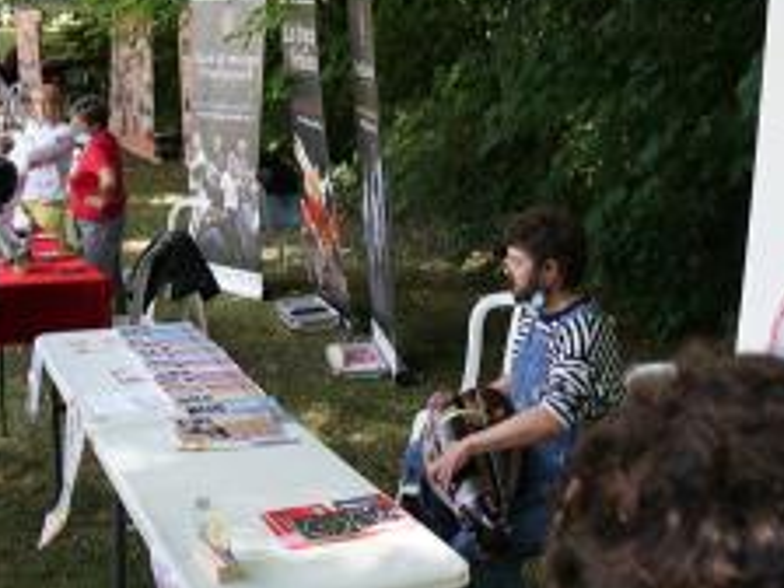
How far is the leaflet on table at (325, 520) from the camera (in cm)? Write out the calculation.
Endpoints: (268, 532), (402, 509)
Actual size ~ 32.3 cm
Size in pixels = sqrt((402 - 268)**2 + (532 - 509)**2) = 136 px
Focal length ~ 1190 px
Distance = focal length * actual size / size in pixels = 1190 * 32.3 / 136 = 282.6 cm
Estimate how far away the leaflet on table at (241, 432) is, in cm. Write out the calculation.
Endpoints: (173, 434), (289, 430)
Actual size ~ 33.6 cm
Size in pixels = sqrt((289 - 173)**2 + (434 - 430)**2) = 116 px
Distance = focal length * actual size / size in pixels = 1190 * 33.6 / 116 = 344.7 cm
